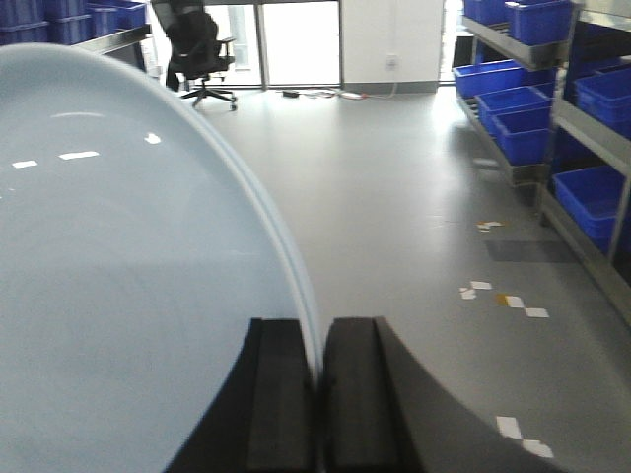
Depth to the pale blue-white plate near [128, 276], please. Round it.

14 cm.

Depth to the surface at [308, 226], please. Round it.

232 cm.

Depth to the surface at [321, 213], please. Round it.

244 cm.

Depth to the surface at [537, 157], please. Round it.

233 cm.

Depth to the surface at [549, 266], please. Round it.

193 cm.

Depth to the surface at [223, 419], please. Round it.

8 cm.

